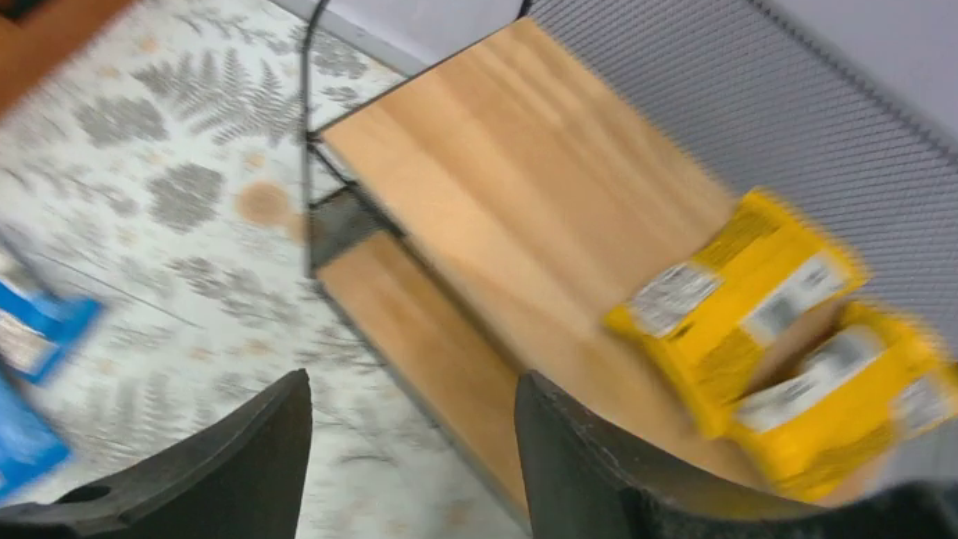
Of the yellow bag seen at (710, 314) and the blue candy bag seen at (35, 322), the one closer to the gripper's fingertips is the yellow bag.
